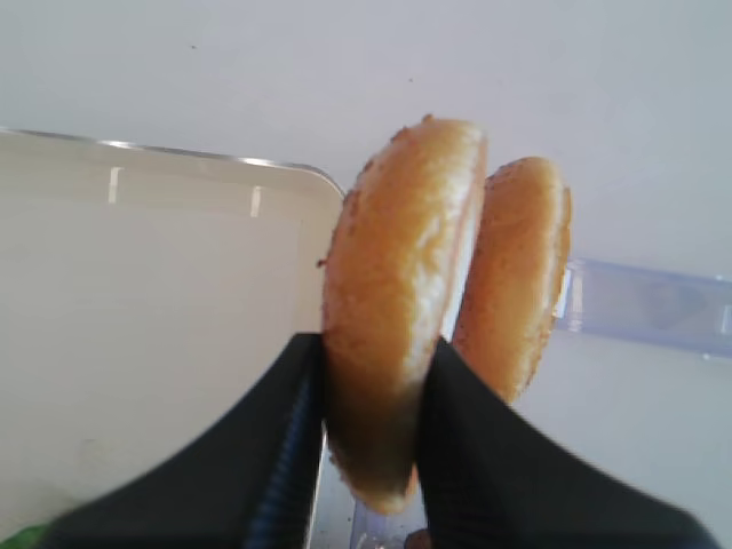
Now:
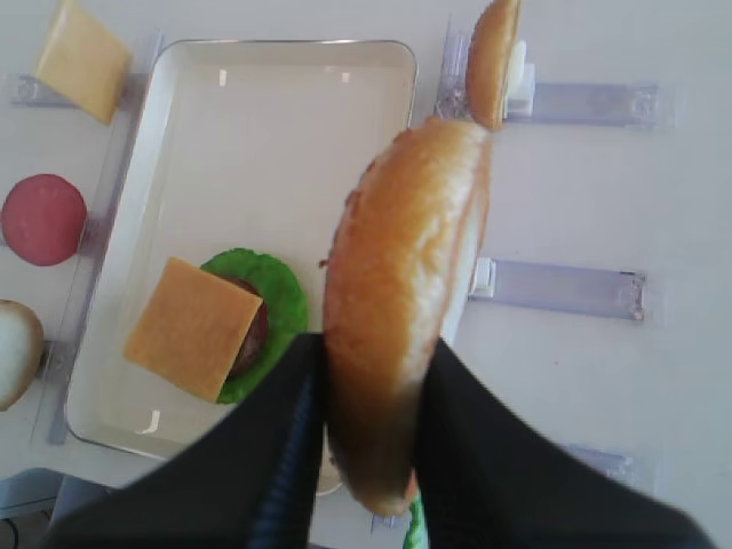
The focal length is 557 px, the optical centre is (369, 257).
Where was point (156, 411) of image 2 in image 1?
out of view
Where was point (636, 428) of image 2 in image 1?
out of view
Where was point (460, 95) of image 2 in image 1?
hidden
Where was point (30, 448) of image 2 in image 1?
out of view
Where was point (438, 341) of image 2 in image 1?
on the gripper
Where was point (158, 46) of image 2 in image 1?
out of view
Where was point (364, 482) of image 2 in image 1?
on the gripper
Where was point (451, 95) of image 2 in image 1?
hidden
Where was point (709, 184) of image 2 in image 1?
out of view
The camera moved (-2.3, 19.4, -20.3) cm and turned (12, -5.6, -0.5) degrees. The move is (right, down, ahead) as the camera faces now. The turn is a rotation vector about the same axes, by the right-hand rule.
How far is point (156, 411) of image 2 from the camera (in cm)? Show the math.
Same point in image 1: out of view, so can't triangulate
Estimated depth ≈ 47.3 cm
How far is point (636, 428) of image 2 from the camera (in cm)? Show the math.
Same point in image 1: out of view, so can't triangulate
Estimated depth ≈ 37.8 cm
